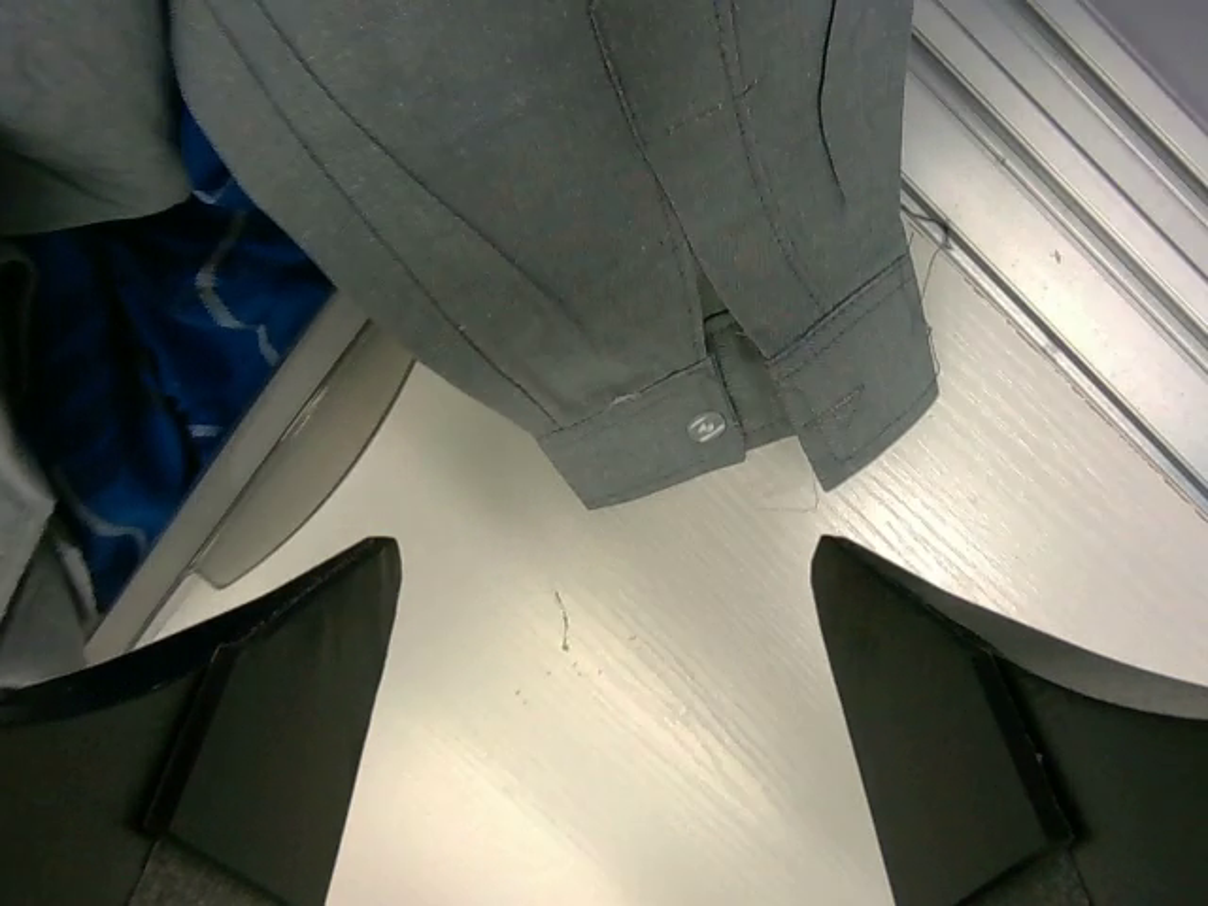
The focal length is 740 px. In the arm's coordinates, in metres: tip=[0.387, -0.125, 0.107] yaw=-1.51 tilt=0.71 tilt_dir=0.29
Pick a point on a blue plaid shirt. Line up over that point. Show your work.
Blue plaid shirt: pixel (114, 359)
Spot straight below the gripper: (652, 484)
Gap right in the picture ≈ -0.121 m
Gap up in the picture ≈ 0.039 m
Picture right, in the arm's axes = (cos(yaw), sin(yaw)) = (cos(-1.51), sin(-1.51)) = (0.061, -0.998)
Picture up, in the arm's axes = (-sin(yaw), cos(yaw)) = (0.998, 0.061)
Move = gap right × picture right + gap up × picture up = -0.121 × (0.061, -0.998) + 0.039 × (0.998, 0.061) = (0.032, 0.123) m
New position = tip + move = (0.387, -0.125) + (0.032, 0.123) = (0.419, -0.002) m
Distance to move = √(0.032² + 0.123²) = 0.127 m
Lined up already (within 0.02 m)? 0.127 ≥ 0.02, so no
